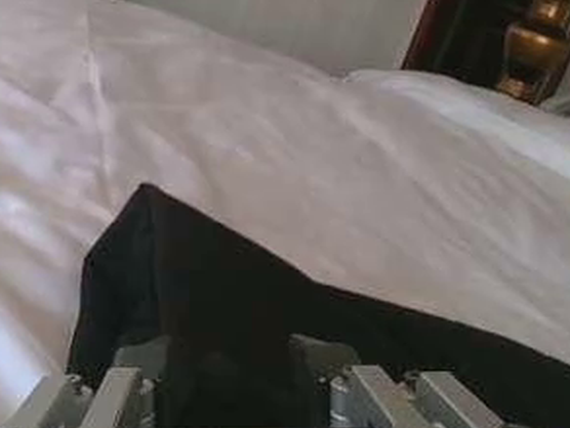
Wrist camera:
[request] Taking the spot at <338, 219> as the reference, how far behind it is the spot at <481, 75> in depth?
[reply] Approximately 324.7 cm
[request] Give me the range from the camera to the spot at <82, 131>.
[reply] Approximately 58.9 cm
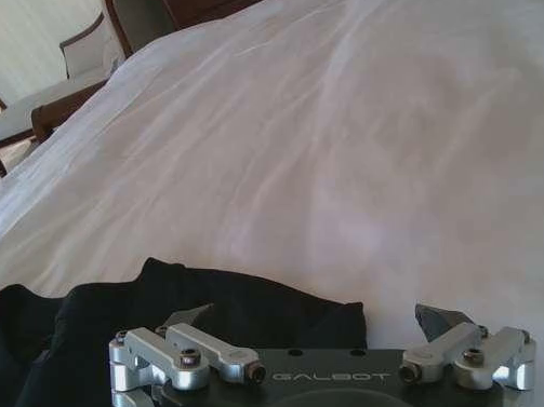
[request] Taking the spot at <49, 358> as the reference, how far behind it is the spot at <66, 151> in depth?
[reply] Approximately 40.9 cm
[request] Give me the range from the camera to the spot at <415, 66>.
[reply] Approximately 40.8 cm
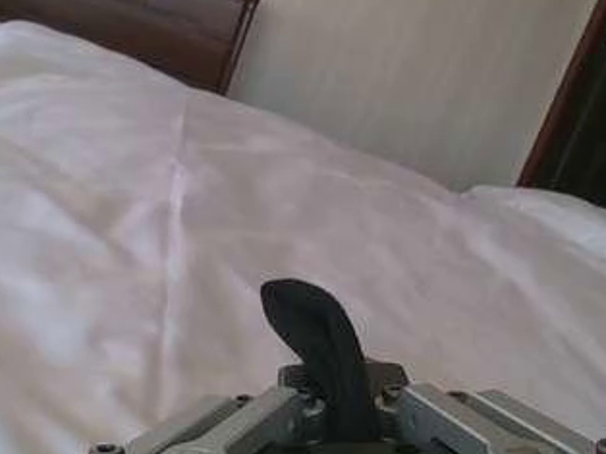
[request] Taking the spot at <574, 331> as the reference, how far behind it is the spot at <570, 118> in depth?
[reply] Approximately 290.7 cm
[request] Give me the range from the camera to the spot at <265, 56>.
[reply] Approximately 343.9 cm
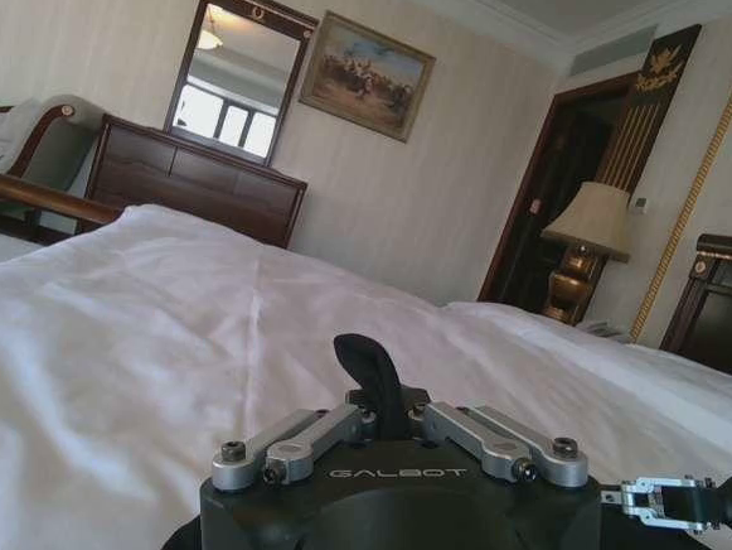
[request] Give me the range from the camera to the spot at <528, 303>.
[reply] Approximately 369.0 cm
